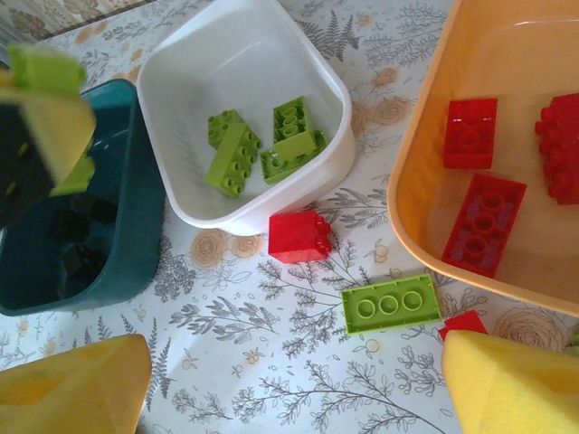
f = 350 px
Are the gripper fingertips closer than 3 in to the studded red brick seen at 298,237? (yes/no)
no
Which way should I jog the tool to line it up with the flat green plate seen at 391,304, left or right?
right
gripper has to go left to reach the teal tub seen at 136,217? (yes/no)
yes
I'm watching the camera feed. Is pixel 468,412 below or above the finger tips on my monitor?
below
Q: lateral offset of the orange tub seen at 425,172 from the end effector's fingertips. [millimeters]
96 mm to the right
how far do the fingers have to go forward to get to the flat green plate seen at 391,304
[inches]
4.9 in
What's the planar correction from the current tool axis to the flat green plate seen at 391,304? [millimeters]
68 mm to the right, 87 mm down
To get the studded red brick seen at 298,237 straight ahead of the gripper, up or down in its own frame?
down
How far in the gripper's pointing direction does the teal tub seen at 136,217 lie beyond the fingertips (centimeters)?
22.2 cm
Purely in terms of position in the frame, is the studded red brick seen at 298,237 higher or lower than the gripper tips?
higher
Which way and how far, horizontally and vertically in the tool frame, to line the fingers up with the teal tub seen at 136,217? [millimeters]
142 mm to the left, 65 mm down
